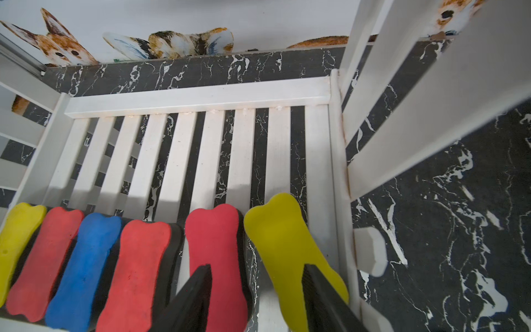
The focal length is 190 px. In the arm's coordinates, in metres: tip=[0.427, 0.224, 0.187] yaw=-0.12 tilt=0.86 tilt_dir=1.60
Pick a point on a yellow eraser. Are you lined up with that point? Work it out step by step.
Yellow eraser: at (277, 231)
Going straight down, the gripper lands at: (263, 270)
Error right in the picture ≈ 0.010 m
Error up in the picture ≈ 0.021 m
Picture right, in the arm's axes = (cos(yaw), sin(yaw)) = (cos(-0.12), sin(-0.12)) = (0.993, -0.120)
Picture up, in the arm's axes = (-sin(yaw), cos(yaw)) = (0.120, 0.993)
Move = error right × picture right + error up × picture up = 0.010 × (0.993, -0.120) + 0.021 × (0.120, 0.993) = (0.012, 0.020) m
Goal = tip + move = (0.427, 0.224) + (0.012, 0.020) = (0.439, 0.244) m
Length of the move = √(0.012² + 0.020²) = 0.023 m
Lined up (within 0.02 m)? 0.023 ≥ 0.02, so no
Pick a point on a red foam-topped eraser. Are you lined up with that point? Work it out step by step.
Red foam-topped eraser: at (41, 285)
Going straight down, the gripper lands at: (263, 270)
Error right in the picture ≈ -0.162 m
Error up in the picture ≈ -0.013 m
Picture right, in the arm's axes = (cos(yaw), sin(yaw)) = (cos(-0.12), sin(-0.12)) = (0.993, -0.120)
Picture up, in the arm's axes = (-sin(yaw), cos(yaw)) = (0.120, 0.993)
Move = error right × picture right + error up × picture up = -0.162 × (0.993, -0.120) + (-0.013) × (0.120, 0.993) = (-0.162, 0.007) m
Goal = tip + move = (0.427, 0.224) + (-0.162, 0.007) = (0.265, 0.231) m
Length of the move = √((-0.162)² + 0.007²) = 0.162 m
Lined up (within 0.02 m)? 0.162 ≥ 0.02, so no
